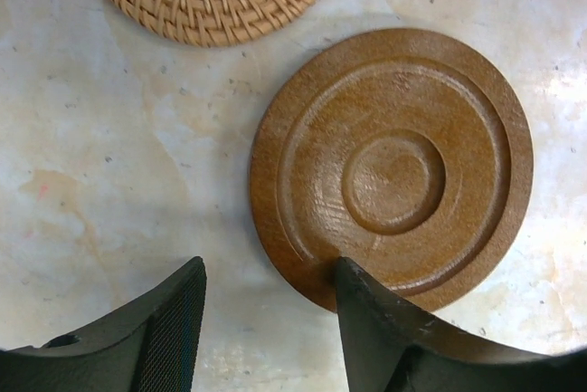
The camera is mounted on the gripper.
Along the tool's pointing axis, how far past the tip is the ringed coaster at <392, 162> in meters?
=> 0.032 meters
Is the gripper lined up with the ringed coaster at <392, 162> to within 0.02 meters? Yes or no?
=> no
my fingertips and the woven coaster at <205, 23>, less than 0.04 meters apart? Yes or no?
=> no
